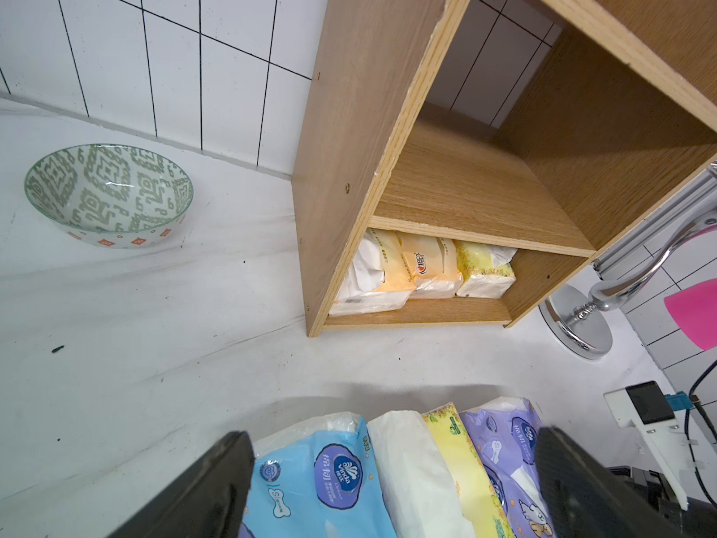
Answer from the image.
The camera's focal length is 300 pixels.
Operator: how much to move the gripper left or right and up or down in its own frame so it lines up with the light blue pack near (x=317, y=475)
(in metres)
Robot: To line the gripper up with the light blue pack near (x=317, y=475) in its own frame, it should move 0.050 metres to the left and 0.137 metres down.
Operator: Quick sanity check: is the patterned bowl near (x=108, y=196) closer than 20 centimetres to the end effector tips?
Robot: no
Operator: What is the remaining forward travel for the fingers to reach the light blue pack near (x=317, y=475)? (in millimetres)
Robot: The approach depth from the fingertips to the light blue pack near (x=317, y=475) is about 71 millimetres.
